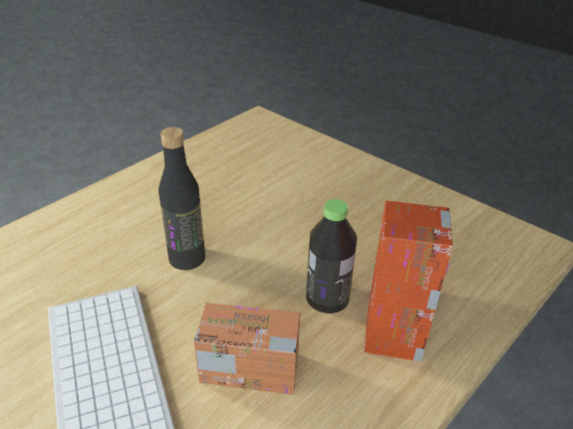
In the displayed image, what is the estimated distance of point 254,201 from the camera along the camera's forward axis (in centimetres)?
101.0

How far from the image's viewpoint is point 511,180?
2.218 metres

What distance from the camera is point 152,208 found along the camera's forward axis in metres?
0.987

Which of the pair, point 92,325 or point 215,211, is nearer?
point 92,325

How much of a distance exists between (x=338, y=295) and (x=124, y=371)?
30.6cm

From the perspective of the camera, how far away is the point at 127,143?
94.55 inches

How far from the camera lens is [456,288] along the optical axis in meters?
0.846

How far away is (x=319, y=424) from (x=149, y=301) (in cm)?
30.9

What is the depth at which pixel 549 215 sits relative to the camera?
204.4 cm

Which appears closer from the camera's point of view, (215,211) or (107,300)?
(107,300)

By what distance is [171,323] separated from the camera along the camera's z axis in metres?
0.773

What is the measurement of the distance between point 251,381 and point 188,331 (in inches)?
5.16

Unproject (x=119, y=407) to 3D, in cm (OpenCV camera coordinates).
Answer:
(-20.0, 23.2, 64.6)

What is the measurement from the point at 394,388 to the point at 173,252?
1.233 ft

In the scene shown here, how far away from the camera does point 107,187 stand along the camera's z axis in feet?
3.400

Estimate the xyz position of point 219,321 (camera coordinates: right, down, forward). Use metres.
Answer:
(-0.082, 0.132, 0.672)

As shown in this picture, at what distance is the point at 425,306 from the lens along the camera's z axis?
672 mm

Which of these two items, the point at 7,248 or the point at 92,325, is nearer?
the point at 92,325

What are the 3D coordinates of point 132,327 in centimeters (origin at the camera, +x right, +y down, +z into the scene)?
(-21.3, 15.7, 74.7)

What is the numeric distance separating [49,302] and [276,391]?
1.216 feet

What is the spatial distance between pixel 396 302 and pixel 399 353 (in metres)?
0.096
